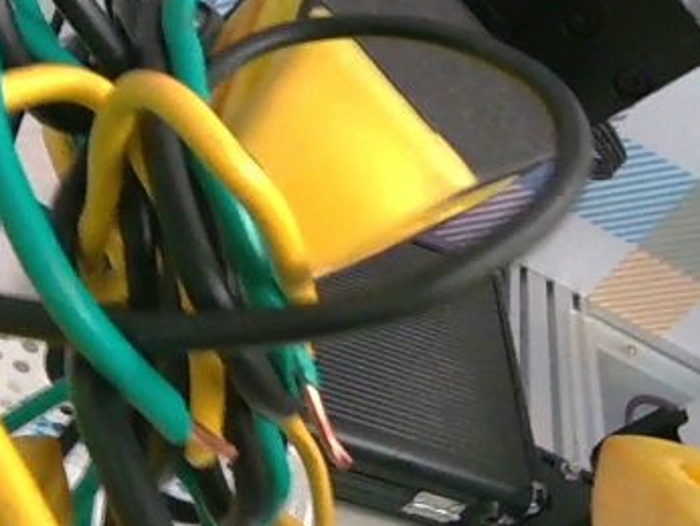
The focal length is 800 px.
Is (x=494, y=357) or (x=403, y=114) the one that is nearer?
(x=403, y=114)

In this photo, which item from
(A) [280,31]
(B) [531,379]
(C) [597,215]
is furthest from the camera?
(C) [597,215]

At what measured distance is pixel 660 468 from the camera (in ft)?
0.274

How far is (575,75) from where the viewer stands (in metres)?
0.152

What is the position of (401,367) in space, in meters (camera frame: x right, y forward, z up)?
(0.032, 0.506, -0.064)

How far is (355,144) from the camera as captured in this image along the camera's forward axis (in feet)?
0.352

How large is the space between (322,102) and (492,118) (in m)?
0.030

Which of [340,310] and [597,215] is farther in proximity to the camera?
[597,215]

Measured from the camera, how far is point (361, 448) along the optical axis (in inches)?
17.74

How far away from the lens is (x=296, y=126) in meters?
0.106

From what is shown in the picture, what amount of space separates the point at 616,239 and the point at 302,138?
0.684 m

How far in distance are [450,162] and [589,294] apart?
710 mm

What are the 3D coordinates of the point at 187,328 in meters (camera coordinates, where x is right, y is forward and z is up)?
(-0.015, 0.076, -0.006)

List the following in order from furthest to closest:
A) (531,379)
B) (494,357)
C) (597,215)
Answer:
(597,215) → (531,379) → (494,357)

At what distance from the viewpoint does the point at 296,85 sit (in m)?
0.105

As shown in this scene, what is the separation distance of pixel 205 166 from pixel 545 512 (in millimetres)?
517

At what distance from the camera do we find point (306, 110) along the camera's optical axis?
4.16 inches

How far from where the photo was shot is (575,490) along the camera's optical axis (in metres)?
0.574

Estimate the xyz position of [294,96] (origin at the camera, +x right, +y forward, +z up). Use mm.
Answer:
(-7, 105, 23)

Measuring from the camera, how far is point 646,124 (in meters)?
0.667

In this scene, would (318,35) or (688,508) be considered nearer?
(688,508)

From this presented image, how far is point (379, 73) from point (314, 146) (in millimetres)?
14

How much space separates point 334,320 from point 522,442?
464 millimetres
